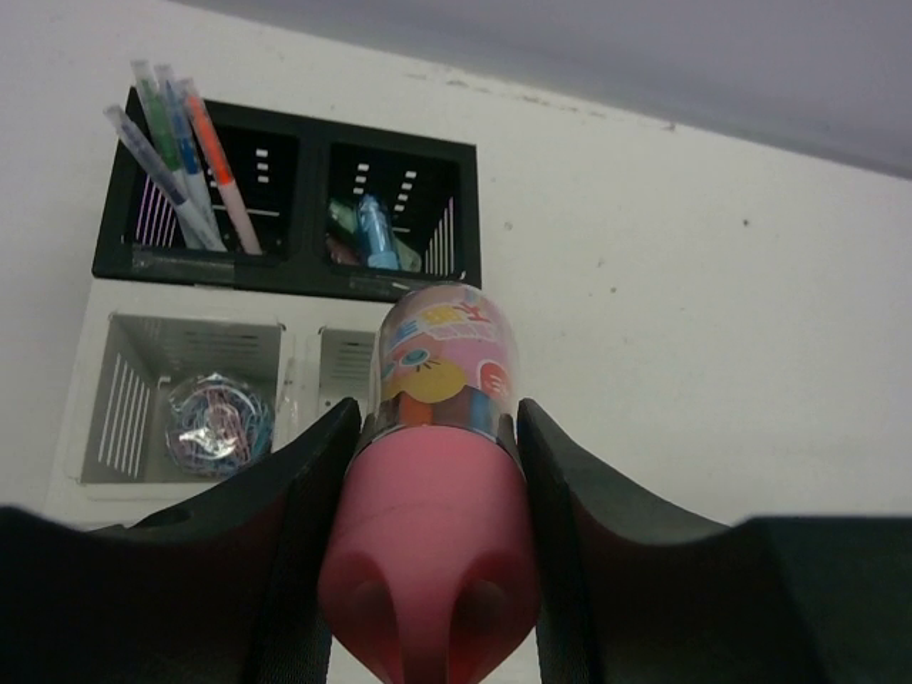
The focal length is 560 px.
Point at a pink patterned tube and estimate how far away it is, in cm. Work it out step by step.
Location: (435, 470)
Endpoints: (344, 483), (523, 483)
Apparent size = 523 − 344 = 179 px
Real size ≈ 3.9 cm
Distance = focal length × real size ÷ apparent size = 560 × 3.9 ÷ 179 = 12.2 cm
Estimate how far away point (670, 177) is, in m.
0.55
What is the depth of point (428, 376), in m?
0.14
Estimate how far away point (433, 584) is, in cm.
9.6
